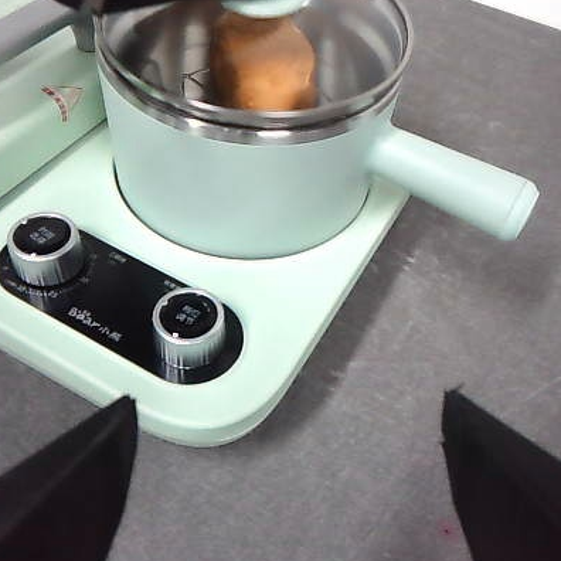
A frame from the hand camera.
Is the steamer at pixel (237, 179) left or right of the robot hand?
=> left
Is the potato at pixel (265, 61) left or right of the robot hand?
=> left
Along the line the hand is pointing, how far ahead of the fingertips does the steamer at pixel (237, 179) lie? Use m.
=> 0.187 metres
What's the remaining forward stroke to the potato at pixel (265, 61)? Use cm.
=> 22.9 centimetres
